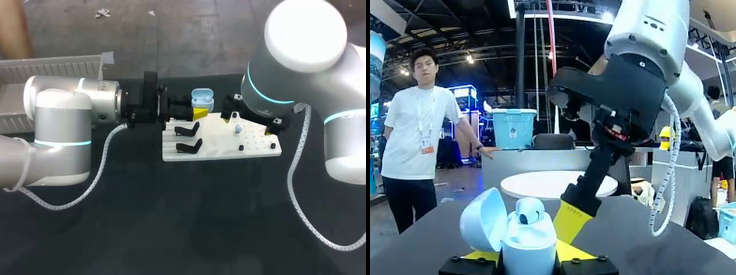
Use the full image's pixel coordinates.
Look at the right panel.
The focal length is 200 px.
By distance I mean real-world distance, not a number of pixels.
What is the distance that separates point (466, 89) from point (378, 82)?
2.945 m

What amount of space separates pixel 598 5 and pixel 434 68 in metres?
3.159

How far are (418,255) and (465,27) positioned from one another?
6.507 metres

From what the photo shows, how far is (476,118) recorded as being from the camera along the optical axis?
5197 mm

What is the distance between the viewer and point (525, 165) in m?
1.357

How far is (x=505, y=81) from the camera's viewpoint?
6.054 meters

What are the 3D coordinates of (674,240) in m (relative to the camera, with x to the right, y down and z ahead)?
(0.265, 0.200, 0.317)

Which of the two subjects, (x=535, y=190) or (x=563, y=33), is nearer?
(x=535, y=190)

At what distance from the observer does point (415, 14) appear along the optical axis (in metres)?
3.988

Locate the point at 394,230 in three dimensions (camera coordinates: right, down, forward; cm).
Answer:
(-164.1, 92.3, 139.8)

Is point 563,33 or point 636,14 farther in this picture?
point 563,33

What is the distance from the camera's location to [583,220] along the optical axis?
16.3cm

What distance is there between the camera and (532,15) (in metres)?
2.857

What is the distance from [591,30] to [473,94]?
369.0cm

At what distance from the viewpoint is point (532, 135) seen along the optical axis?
1.506 m

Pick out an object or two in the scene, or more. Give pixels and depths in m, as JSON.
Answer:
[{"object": "seated earbud", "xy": [530, 210], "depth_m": 0.092}]

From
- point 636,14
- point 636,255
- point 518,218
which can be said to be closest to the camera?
point 518,218

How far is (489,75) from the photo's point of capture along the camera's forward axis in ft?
19.620
